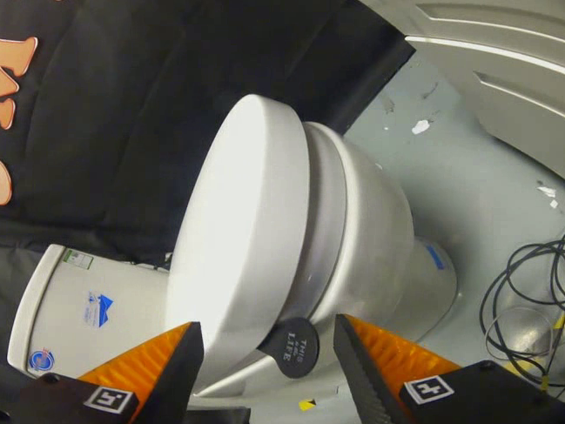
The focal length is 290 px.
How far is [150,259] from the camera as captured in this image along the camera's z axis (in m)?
1.370

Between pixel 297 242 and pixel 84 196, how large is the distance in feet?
3.971

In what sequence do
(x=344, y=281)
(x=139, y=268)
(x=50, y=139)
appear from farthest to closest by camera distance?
(x=50, y=139) → (x=139, y=268) → (x=344, y=281)

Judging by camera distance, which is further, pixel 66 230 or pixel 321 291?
pixel 66 230

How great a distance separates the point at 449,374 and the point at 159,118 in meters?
1.042

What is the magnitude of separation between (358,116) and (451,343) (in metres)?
0.886

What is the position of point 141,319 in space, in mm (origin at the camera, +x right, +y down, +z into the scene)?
(-277, 248, 480)

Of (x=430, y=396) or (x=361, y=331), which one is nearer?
(x=430, y=396)

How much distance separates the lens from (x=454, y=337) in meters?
0.422

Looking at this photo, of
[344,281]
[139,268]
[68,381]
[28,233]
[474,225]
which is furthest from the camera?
[28,233]

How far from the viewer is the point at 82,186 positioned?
977mm

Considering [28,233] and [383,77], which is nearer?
[383,77]

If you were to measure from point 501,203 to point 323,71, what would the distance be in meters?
0.758

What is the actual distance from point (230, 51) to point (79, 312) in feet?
3.046

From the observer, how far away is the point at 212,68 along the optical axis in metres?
0.805

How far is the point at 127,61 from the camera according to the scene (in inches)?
27.70

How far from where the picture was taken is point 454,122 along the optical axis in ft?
1.850

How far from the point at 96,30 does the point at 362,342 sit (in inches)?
42.89

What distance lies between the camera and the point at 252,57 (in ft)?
2.655

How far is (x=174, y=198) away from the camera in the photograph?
3.745 feet

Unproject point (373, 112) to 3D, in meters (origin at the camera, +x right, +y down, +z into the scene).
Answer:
(0.304, -0.371, 0.852)

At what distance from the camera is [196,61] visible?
2.542ft

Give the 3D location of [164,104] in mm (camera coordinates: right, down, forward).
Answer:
(-395, -425, 850)
